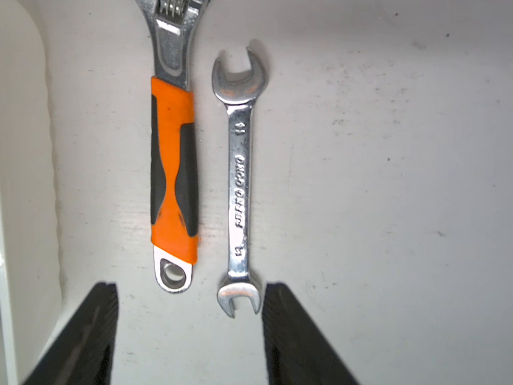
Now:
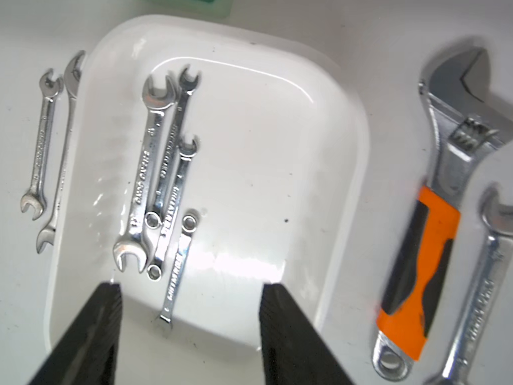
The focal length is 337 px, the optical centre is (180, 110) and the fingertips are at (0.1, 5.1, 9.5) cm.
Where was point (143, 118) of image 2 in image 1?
out of view
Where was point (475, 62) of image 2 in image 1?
out of view
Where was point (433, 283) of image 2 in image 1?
[182, 176]
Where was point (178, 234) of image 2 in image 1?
out of view
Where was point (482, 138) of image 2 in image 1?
[184, 4]
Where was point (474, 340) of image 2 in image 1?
[244, 224]
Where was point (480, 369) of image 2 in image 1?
[262, 253]
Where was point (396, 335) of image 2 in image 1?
[165, 244]
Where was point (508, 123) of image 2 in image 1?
out of view
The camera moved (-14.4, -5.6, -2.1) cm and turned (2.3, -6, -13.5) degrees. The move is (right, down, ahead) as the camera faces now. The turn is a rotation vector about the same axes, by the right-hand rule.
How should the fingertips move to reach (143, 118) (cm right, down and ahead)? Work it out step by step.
Match in image 1: out of view, so can't triangulate
Depth by eye ≈ 26.3 cm
Right of the camera = (x − centre x) × depth ÷ focal length = (143 − 180) × 26.3 ÷ 337 = -2.9 cm
Down from the camera = (y − centre y) × depth ÷ focal length = (118 − 110) × 26.3 ÷ 337 = 0.6 cm
From the fingertips = (right, down, depth) − fingertips = (-2.9, 0.6, 26.3) − (0.1, 5.1, 9.5) = (-3.0, -4.5, 16.8) cm
Between the fingers? no
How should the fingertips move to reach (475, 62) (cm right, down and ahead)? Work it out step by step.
Match in image 1: out of view, so can't triangulate
Depth by eye ≈ 19.6 cm
Right of the camera ≈ 17.2 cm
Down from the camera ≈ -2.6 cm
From the fingertips = (right, down, depth) − fingertips = (17.2, -2.6, 19.6) − (0.1, 5.1, 9.5) = (17.1, -7.7, 10.1) cm
Between the fingers? no
